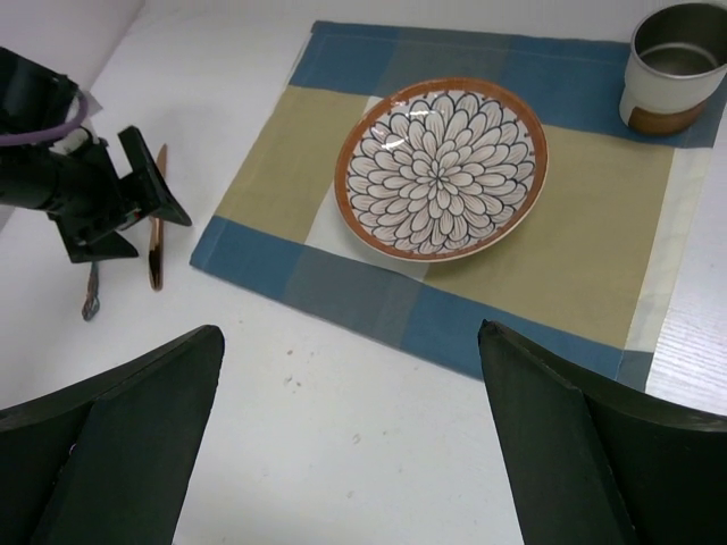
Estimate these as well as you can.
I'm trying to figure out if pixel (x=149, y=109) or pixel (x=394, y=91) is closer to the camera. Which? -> Pixel (x=394, y=91).
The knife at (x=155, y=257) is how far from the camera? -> 543mm.
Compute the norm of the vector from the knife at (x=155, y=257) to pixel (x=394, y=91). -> 347mm.
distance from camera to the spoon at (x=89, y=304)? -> 552mm.
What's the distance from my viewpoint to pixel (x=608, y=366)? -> 357mm.
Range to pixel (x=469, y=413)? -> 379mm.
